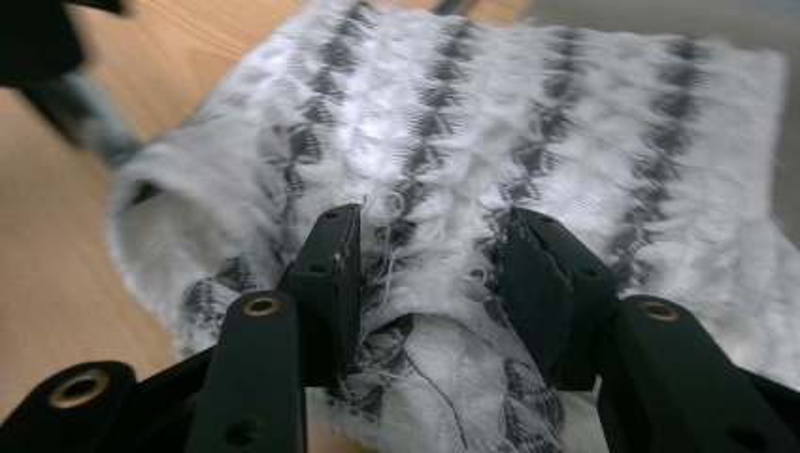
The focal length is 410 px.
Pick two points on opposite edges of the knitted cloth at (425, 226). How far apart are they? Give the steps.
True size ~ 15.1 cm
Opposite edges: (108, 226), (778, 226)
Size in the image = 778 - 108 = 670 px
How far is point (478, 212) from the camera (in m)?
0.102
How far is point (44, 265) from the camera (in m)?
0.120
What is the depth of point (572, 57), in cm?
11.8
